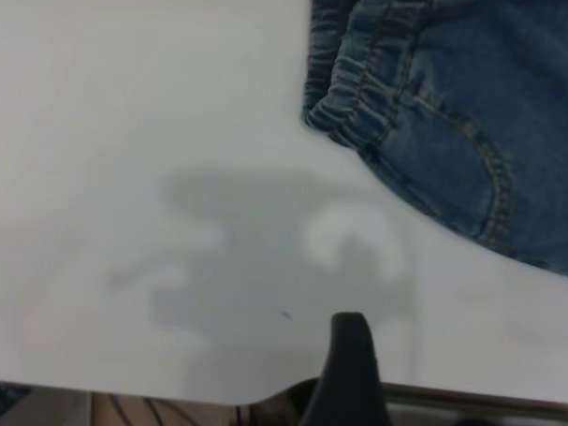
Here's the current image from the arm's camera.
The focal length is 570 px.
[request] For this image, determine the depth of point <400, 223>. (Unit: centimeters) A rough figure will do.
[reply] Roughly 36 cm
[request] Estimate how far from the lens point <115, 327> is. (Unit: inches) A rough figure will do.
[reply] Roughly 13 in
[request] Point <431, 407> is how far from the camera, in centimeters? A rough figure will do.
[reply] Roughly 35 cm
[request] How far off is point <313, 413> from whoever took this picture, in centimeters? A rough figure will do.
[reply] Roughly 9 cm
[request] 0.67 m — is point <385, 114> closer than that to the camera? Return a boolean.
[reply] True
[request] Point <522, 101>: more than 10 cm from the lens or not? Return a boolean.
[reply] True
